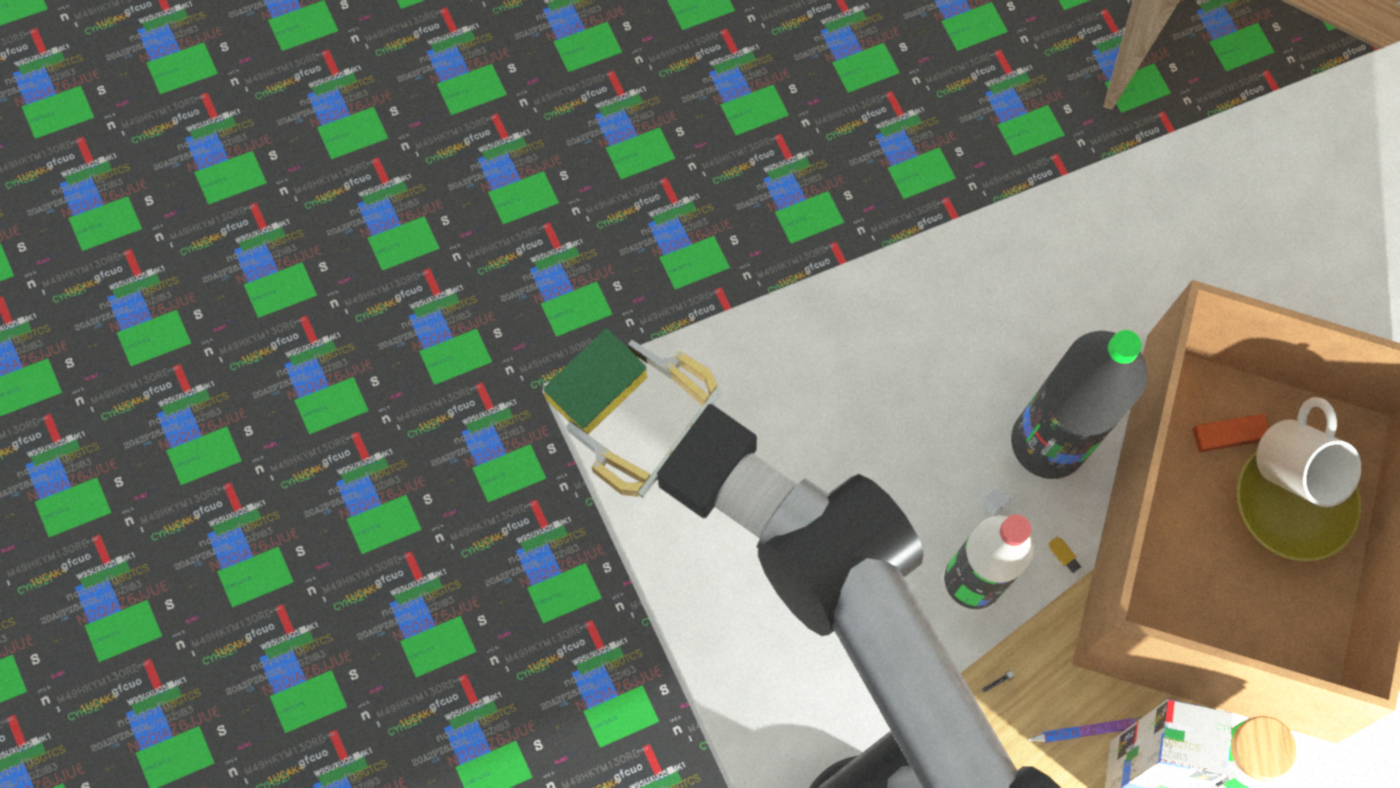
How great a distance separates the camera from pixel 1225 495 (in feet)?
9.013

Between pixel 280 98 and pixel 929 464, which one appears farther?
pixel 280 98

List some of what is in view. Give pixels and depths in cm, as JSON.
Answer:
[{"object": "mug", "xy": [1309, 458], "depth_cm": 262.9}, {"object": "marker", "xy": [1085, 730], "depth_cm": 262.9}]

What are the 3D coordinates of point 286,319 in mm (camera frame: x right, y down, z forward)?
(-578, -104, 3448)

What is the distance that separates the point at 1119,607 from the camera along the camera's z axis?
2.512 metres

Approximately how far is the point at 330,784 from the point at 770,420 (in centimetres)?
90.8

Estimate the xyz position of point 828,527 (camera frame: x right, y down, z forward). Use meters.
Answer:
(0.121, 0.126, 2.329)

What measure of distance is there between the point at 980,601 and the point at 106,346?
139.3cm

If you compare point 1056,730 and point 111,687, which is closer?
point 1056,730

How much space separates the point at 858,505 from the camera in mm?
2339

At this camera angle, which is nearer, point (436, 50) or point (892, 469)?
point (892, 469)

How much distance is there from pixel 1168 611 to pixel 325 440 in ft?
4.124

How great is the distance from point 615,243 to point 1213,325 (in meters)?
1.088

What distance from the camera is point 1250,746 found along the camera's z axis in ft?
8.209

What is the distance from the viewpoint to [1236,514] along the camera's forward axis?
2741 mm

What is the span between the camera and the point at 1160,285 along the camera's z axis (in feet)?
9.281

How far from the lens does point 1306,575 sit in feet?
8.946

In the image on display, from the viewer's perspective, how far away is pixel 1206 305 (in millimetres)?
2673
